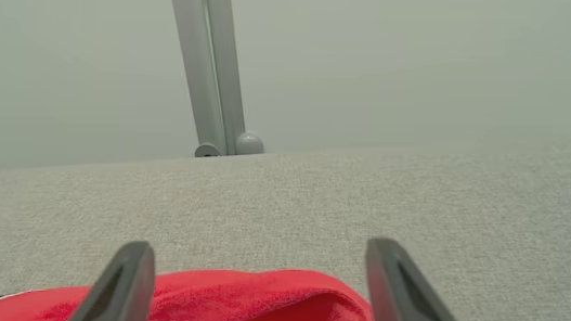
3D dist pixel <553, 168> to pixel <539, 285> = 5.8 inches
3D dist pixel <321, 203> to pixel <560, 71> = 19.4 inches
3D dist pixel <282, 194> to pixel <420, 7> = 15.8 inches
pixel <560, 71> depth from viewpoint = 28.2 inches
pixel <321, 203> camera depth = 14.6 inches
